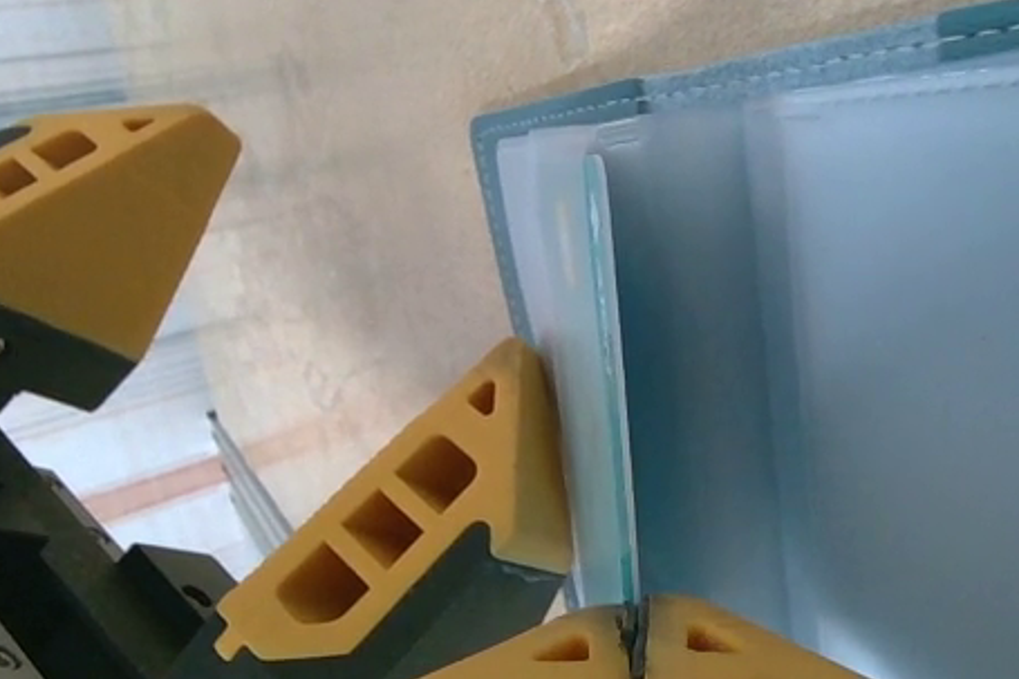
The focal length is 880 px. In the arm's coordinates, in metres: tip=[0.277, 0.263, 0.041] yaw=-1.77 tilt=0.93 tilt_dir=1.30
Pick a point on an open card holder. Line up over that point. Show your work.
Open card holder: pixel (1002, 350)
Going straight down, the gripper lands at: (825, 544)
Error right in the picture ≈ 0.019 m
Error up in the picture ≈ 0.033 m
Picture right, in the arm's axes = (cos(yaw), sin(yaw)) = (cos(-1.77), sin(-1.77)) = (-0.198, -0.980)
Picture up, in the arm's axes = (-sin(yaw), cos(yaw)) = (0.980, -0.198)
Move = error right · picture right + error up · picture up = 0.019 · (-0.198, -0.980) + 0.033 · (0.980, -0.198) = (0.029, -0.025) m
Target = tip + move = (0.277, 0.263) + (0.029, -0.025) = (0.306, 0.238) m
Length of the move = √(0.029² + (-0.025)²) = 0.038 m
Lined up before moving (within 0.02 m)? 0.038 ≥ 0.02, so no
